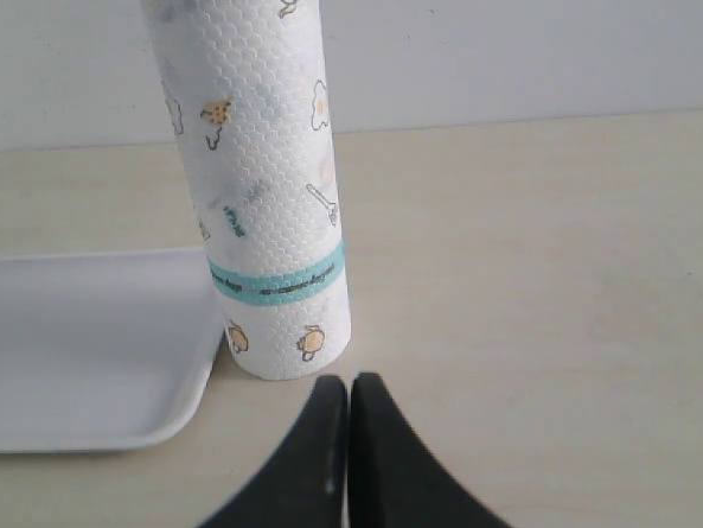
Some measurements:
Question: Locate the paper towel roll relative to the gripper fingertips. Express the answer as x, y, z in m on the camera axes x right, y down, z forward.
Answer: [-0.048, -0.118, 0.138]

